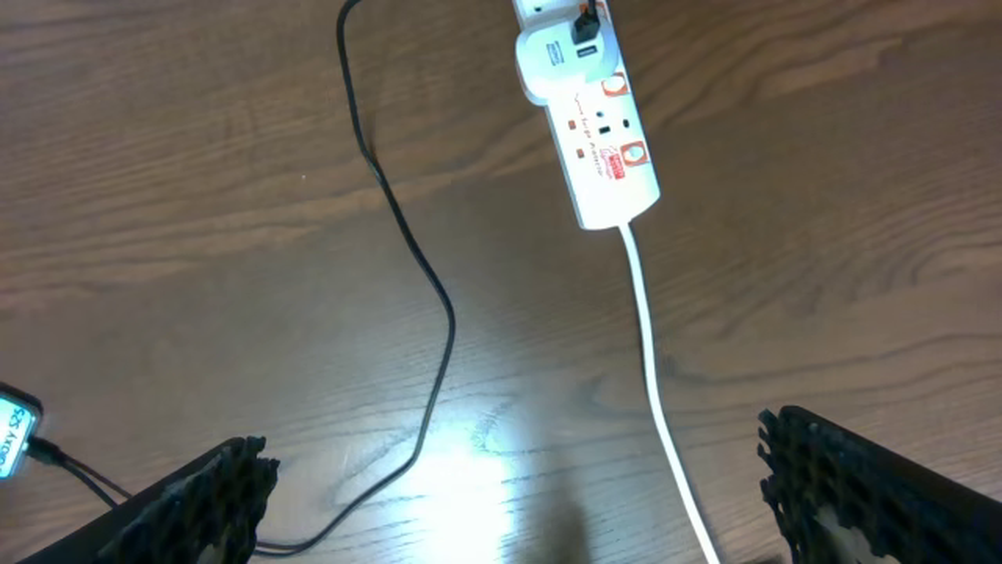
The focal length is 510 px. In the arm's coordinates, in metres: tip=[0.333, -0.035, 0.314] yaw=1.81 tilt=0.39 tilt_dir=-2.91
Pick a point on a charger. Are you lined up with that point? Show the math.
Charger: at (417, 249)
Where the gripper would land: (497, 305)
Error right in the picture ≈ -0.065 m
Error up in the picture ≈ 0.046 m
Picture right, in the arm's axes = (cos(yaw), sin(yaw)) = (cos(1.81), sin(1.81)) = (-0.237, 0.972)
Picture up, in the arm's axes = (-sin(yaw), cos(yaw)) = (-0.972, -0.237)
Move = error right · picture right + error up · picture up = -0.065 · (-0.237, 0.972) + 0.046 · (-0.972, -0.237) = (-0.029, -0.074) m
Target = tip + move = (0.333, -0.035) + (-0.029, -0.074) = (0.304, -0.109) m
Length of the move = √((-0.029)² + (-0.074)²) = 0.079 m
Lined up (within 0.02 m)? 0.079 ≥ 0.02, so no
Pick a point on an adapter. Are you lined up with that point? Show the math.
Adapter: at (565, 32)
Where the gripper would land: (497, 305)
Error right in the picture ≈ 0.047 m
Error up in the picture ≈ 0.192 m
Picture right, in the arm's axes = (cos(yaw), sin(yaw)) = (cos(1.81), sin(1.81)) = (-0.237, 0.972)
Picture up, in the arm's axes = (-sin(yaw), cos(yaw)) = (-0.972, -0.237)
Move = error right · picture right + error up · picture up = 0.047 · (-0.237, 0.972) + 0.192 · (-0.972, -0.237) = (-0.198, 0.000) m
Target = tip + move = (0.333, -0.035) + (-0.198, 0.000) = (0.135, -0.035) m
Length of the move = √((-0.198)² + 0.000²) = 0.198 m
Lined up (within 0.02 m)? 0.198 ≥ 0.02, so no
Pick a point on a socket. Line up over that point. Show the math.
Socket: at (592, 133)
Where the gripper would land: (497, 305)
Error right in the picture ≈ 0.071 m
Error up in the picture ≈ 0.132 m
Picture right, in the arm's axes = (cos(yaw), sin(yaw)) = (cos(1.81), sin(1.81)) = (-0.237, 0.972)
Picture up, in the arm's axes = (-sin(yaw), cos(yaw)) = (-0.972, -0.237)
Move = error right · picture right + error up · picture up = 0.071 · (-0.237, 0.972) + 0.132 · (-0.972, -0.237) = (-0.145, 0.038) m
Target = tip + move = (0.333, -0.035) + (-0.145, 0.038) = (0.188, 0.003) m
Length of the move = √((-0.145)² + 0.038²) = 0.150 m
Lined up before moving (within 0.02 m)? 0.150 ≥ 0.02, so no
